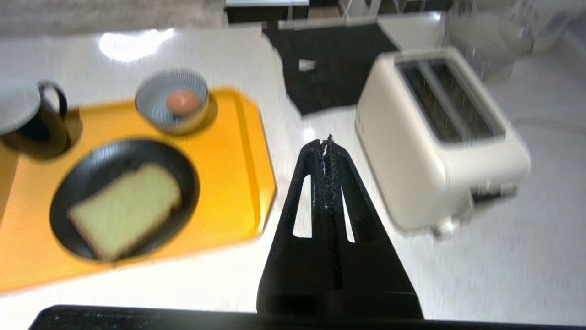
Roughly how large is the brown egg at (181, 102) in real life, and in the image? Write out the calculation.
Actual size ≈ 5.2 cm
Edges: (168, 108), (198, 97)
Apparent size = √((198 − 168)² + (108 − 97)²) = 32 px
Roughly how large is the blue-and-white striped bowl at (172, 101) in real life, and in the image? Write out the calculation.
Actual size ≈ 11.3 cm
Edges: (135, 101), (207, 101)
Apparent size = 207 − 135 = 72 px
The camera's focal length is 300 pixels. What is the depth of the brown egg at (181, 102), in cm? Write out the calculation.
Depth = focal length × actual size ÷ apparent size = 300 × 5.2 ÷ 32 = 48.8 cm
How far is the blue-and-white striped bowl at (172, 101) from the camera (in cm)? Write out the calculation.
Depth = focal length × actual size ÷ apparent size = 300 × 11.3 ÷ 72 = 47.1 cm
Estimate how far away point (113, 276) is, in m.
0.390
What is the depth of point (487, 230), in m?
0.459
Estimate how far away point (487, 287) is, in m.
0.413
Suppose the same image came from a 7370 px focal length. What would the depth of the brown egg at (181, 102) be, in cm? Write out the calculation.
Depth = focal length × actual size ÷ apparent size = 7370 × 5.2 ÷ 32 = 1197.6 cm
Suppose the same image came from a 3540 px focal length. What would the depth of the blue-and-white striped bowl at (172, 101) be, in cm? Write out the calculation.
Depth = focal length × actual size ÷ apparent size = 3540 × 11.3 ÷ 72 = 555.6 cm
